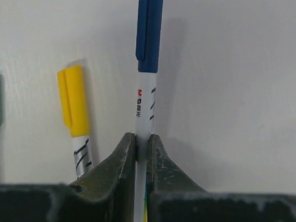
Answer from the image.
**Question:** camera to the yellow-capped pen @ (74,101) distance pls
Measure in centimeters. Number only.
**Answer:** 15.3

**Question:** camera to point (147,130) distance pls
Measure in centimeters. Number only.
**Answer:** 14.4

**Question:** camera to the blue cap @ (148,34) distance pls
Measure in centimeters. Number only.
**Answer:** 13.6

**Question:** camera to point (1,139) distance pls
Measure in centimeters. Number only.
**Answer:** 15.7

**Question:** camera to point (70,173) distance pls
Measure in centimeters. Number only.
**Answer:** 16.0

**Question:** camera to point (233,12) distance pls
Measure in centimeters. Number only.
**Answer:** 17.2

